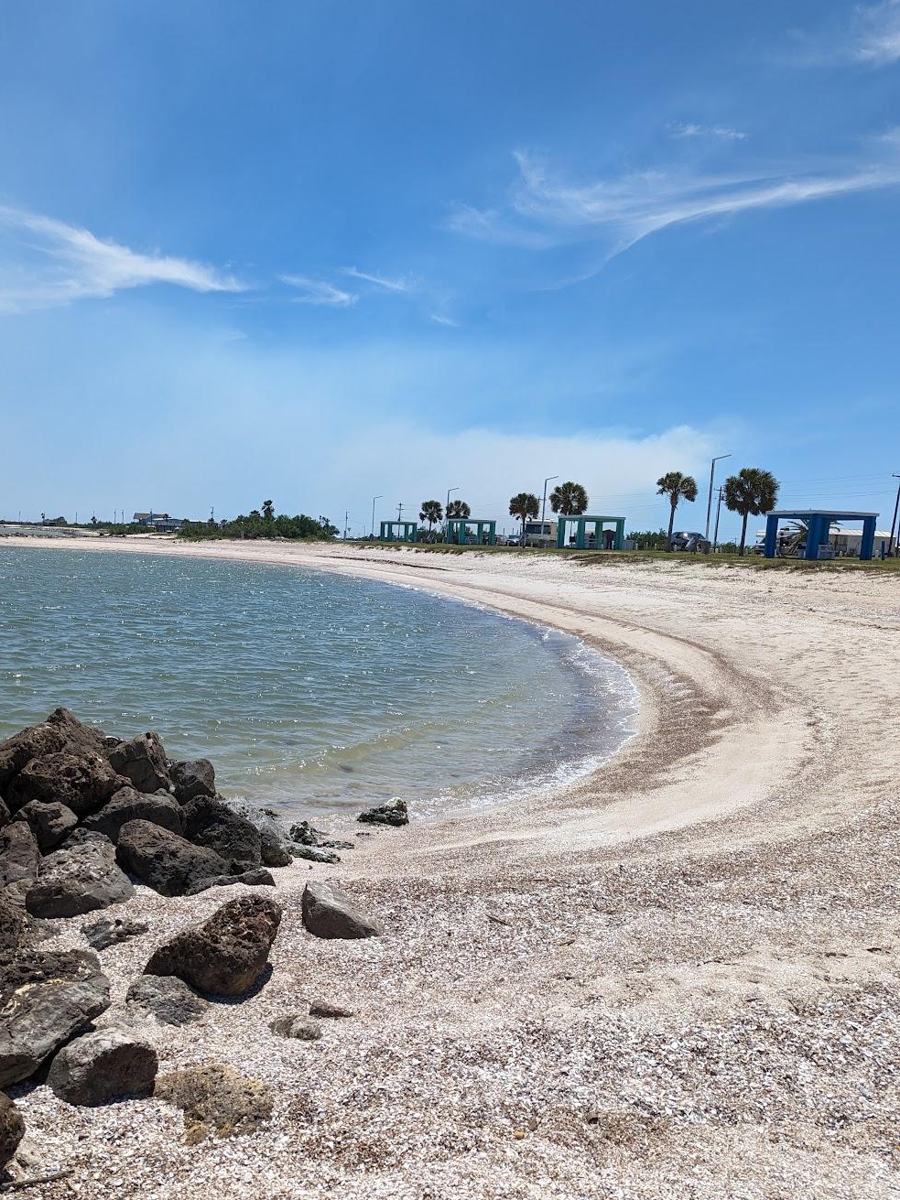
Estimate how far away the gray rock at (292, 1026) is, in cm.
544.5
